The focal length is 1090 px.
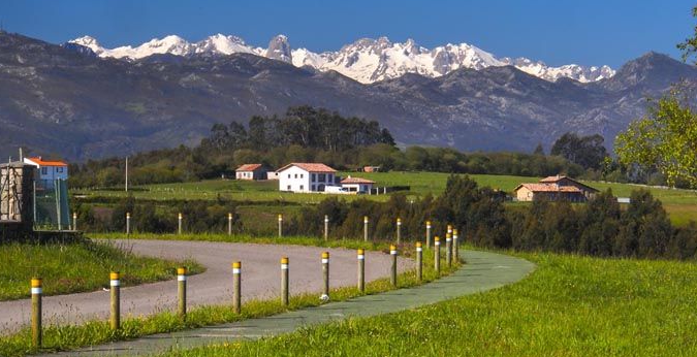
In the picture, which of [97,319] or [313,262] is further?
[313,262]

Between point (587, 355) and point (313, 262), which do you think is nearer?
point (587, 355)

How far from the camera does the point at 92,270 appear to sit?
2398 centimetres

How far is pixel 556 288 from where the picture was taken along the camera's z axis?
67.7 feet

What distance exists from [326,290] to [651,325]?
6.11m

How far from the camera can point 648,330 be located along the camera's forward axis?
14.6 meters

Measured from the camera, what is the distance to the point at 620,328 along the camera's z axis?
1467 cm

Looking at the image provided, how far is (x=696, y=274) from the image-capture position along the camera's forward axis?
2478 centimetres

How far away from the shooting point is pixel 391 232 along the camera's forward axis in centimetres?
7910

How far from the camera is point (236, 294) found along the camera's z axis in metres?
16.5

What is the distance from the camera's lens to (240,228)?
53248 millimetres

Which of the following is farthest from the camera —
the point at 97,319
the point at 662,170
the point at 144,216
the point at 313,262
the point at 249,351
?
the point at 144,216

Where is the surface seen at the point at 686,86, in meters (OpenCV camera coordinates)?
(11.75, -3.22, 38.12)

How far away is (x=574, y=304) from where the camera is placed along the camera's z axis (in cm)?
1782

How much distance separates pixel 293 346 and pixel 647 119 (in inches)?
1034

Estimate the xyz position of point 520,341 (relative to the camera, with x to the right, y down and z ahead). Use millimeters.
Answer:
(2099, 1980, 13299)

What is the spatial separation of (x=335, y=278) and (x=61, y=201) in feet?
37.6

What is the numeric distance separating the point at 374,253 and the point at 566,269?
404 inches

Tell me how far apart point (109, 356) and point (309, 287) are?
10347 mm

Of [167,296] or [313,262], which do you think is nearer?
[167,296]

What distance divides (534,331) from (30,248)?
48.6 ft

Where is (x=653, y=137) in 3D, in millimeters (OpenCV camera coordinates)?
(10211, -1367, 36695)

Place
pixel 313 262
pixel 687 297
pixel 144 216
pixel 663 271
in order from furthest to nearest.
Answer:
1. pixel 144 216
2. pixel 313 262
3. pixel 663 271
4. pixel 687 297
